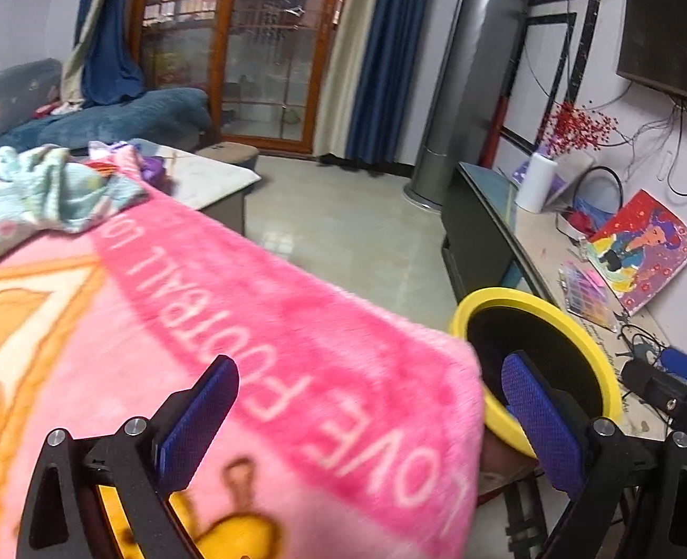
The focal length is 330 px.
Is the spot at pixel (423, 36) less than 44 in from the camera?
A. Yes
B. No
B
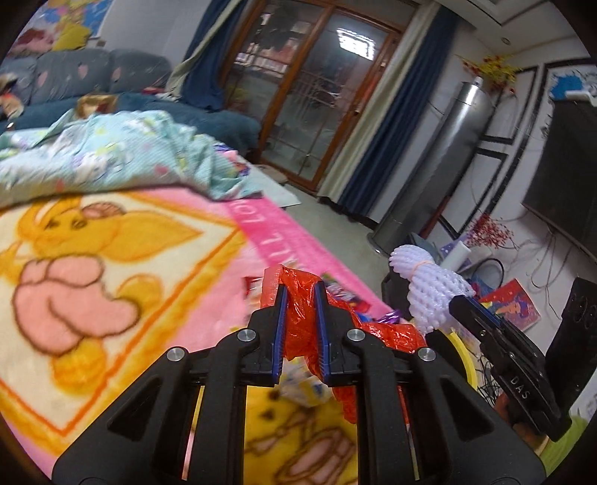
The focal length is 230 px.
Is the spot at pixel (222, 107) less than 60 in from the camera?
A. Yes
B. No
B
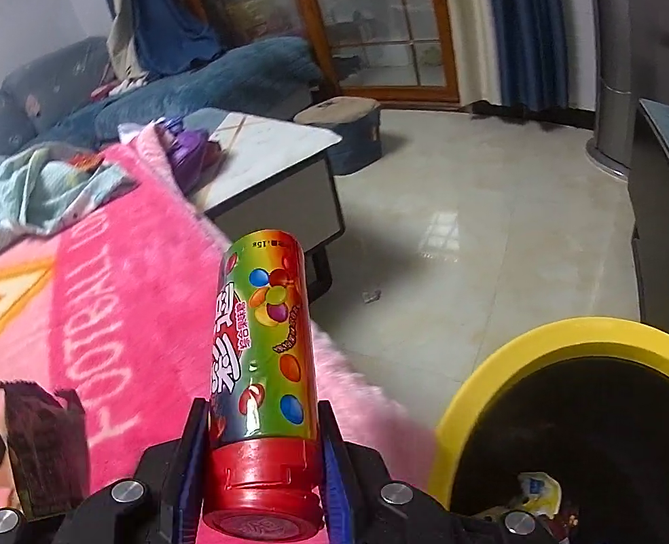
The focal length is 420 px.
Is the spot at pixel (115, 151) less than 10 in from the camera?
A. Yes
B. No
B
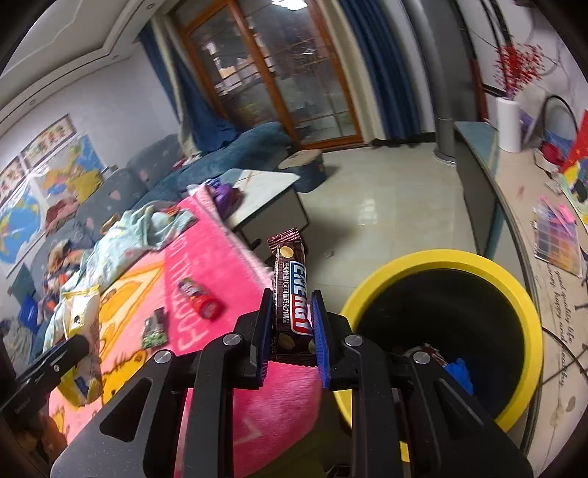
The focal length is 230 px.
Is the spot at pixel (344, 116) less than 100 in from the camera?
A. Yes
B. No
A
